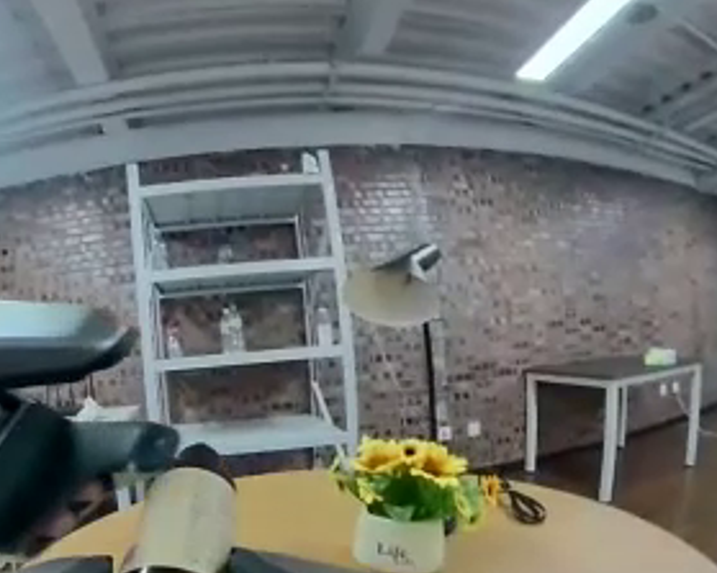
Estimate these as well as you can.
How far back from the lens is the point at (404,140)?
The camera sees the point at (404,140) at a depth of 3.01 meters.

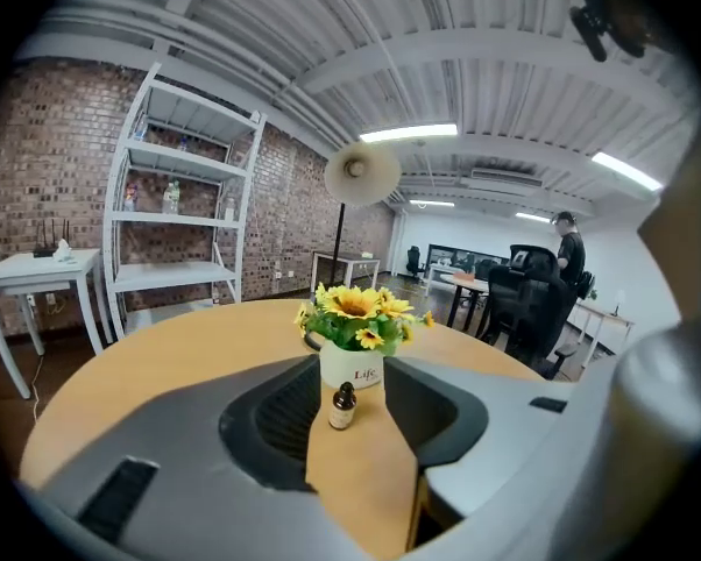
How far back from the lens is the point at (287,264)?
The camera sees the point at (287,264) at a depth of 2.52 meters.

